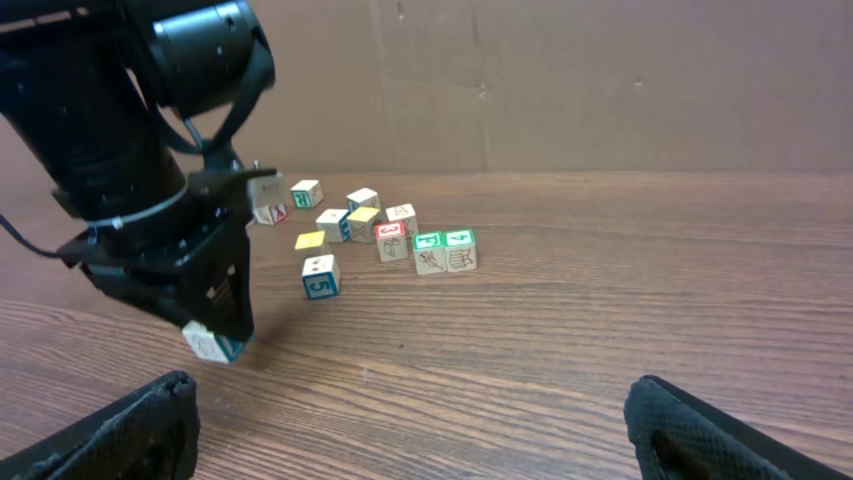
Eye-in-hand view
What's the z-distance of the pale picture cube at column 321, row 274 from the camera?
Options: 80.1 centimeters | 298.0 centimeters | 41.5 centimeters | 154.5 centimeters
41.5 centimeters
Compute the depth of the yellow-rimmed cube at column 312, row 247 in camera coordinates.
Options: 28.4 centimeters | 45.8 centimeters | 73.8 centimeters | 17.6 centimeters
45.8 centimeters
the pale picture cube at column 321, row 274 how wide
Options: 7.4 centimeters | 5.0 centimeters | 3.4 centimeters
3.4 centimeters
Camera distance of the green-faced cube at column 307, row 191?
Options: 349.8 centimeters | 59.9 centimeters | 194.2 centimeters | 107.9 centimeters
59.9 centimeters
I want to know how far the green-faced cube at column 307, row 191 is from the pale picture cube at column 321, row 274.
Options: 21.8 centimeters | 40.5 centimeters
21.8 centimeters
